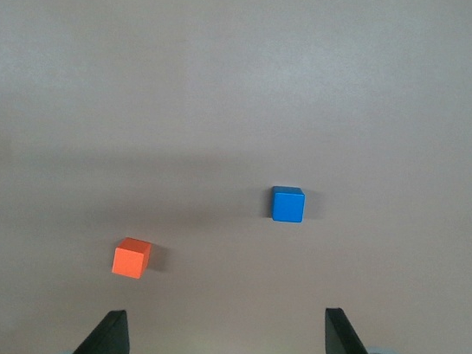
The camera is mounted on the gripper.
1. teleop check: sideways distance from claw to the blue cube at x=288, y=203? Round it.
8 centimeters right
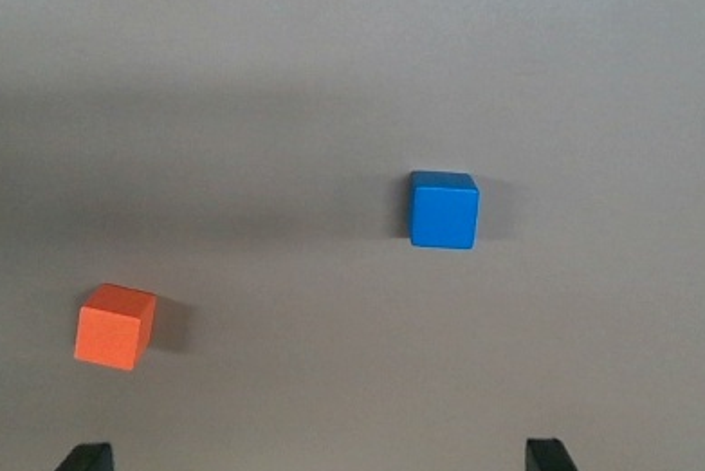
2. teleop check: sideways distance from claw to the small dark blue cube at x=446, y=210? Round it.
7 centimeters right
